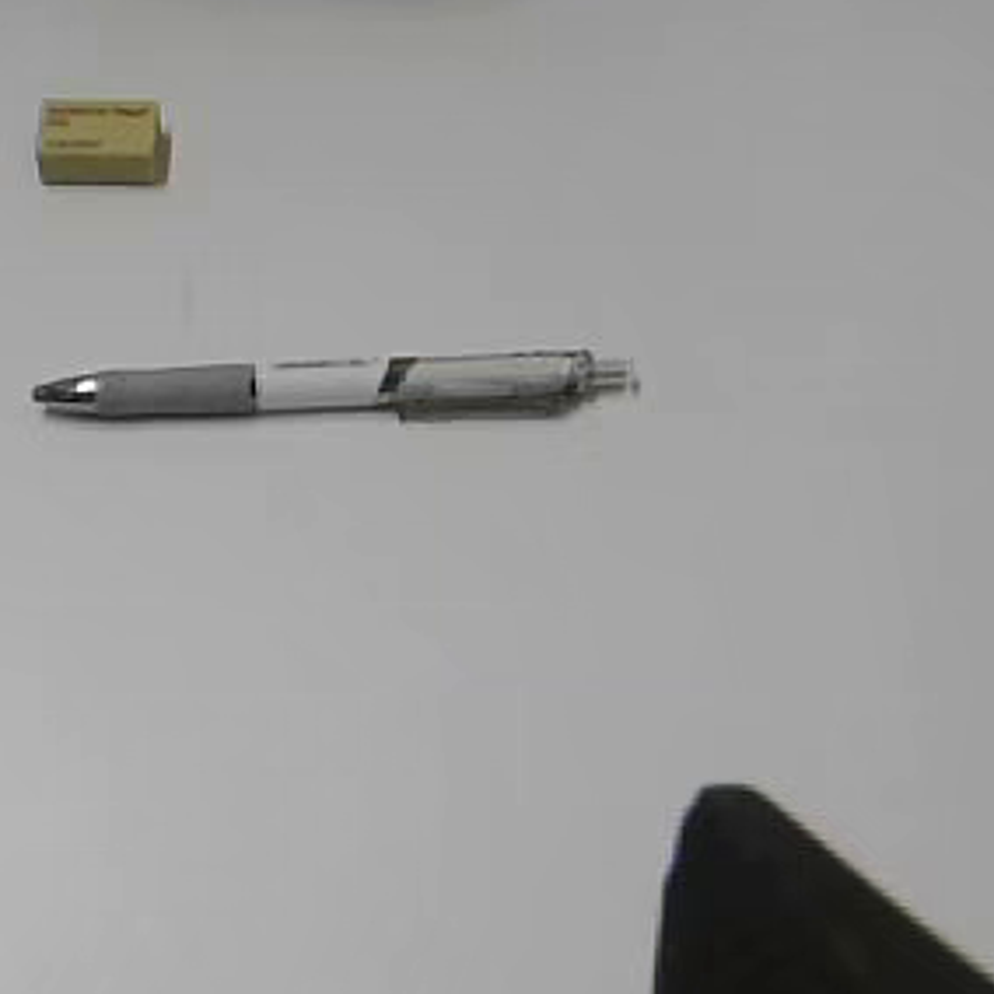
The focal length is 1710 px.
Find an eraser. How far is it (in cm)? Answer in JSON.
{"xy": [99, 145], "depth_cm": 45.4}
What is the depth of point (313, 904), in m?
0.348
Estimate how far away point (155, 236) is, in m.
0.450
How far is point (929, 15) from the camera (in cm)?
49.1
